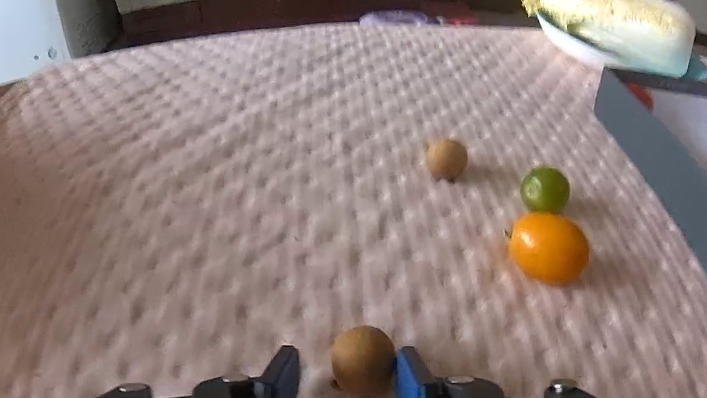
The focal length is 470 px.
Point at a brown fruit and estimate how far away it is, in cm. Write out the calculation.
Location: (362, 360)
Endpoints: (363, 325), (363, 397)
Size in the image = 397 - 325 = 72 px
Physical size ≈ 2.6 cm
Depth = focal length × physical size / size in the image = 470 × 2.6 / 72 = 17.0 cm
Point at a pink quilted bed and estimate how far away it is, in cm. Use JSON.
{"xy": [200, 182], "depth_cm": 26.4}
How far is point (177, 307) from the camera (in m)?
0.201
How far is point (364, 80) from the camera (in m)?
0.355
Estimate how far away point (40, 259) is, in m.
0.220
